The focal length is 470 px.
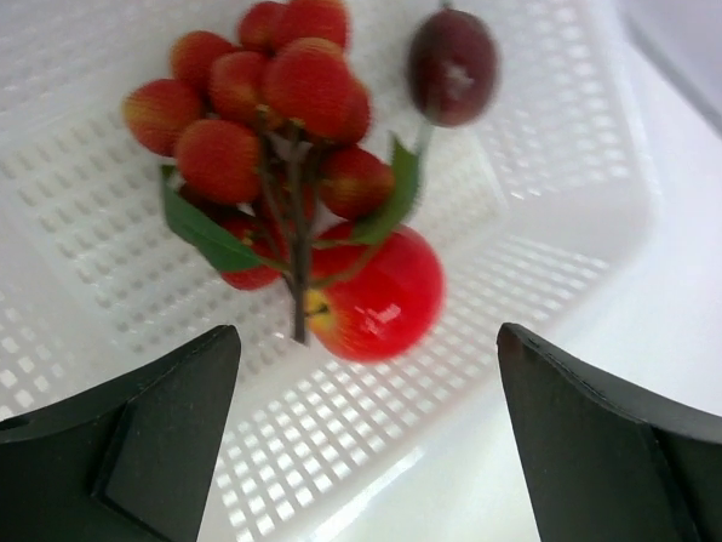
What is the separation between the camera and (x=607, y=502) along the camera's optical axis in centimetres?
8.0

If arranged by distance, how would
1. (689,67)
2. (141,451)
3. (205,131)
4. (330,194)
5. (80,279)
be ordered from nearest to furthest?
1. (141,451)
2. (205,131)
3. (330,194)
4. (80,279)
5. (689,67)

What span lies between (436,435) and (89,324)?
0.194 meters

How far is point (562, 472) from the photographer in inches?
3.89

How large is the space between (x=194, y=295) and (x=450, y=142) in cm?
19.5

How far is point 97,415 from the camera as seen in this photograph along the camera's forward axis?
0.079m

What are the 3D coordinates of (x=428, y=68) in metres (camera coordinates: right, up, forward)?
(0.038, 0.115, 0.269)

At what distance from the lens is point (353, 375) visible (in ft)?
0.897

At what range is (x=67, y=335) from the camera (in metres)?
0.255

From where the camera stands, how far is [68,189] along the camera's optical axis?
0.246 metres

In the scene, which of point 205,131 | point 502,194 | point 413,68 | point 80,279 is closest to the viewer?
point 205,131

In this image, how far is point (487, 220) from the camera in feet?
1.123

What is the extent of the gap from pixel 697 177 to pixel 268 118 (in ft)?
1.358

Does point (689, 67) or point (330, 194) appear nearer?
point (330, 194)

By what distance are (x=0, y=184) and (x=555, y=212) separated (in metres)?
0.321

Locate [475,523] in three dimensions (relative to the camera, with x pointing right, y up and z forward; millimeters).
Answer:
(89, -196, 364)

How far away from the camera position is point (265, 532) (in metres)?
0.207

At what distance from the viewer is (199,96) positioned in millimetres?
226

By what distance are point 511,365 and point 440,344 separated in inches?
5.39

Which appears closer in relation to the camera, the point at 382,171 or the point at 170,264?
the point at 382,171

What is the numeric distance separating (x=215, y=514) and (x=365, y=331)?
113 mm

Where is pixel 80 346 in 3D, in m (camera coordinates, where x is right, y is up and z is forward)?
(-0.153, -0.041, 0.257)

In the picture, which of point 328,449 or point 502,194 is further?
point 502,194
